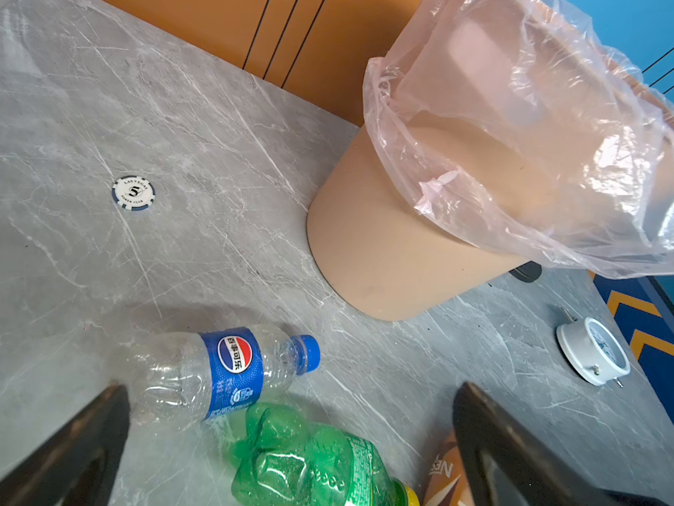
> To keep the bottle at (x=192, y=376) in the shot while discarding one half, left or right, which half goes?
Right.
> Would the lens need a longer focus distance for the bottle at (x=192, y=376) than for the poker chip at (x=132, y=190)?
No.
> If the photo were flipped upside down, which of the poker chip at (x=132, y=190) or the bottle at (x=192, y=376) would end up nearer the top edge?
The bottle.
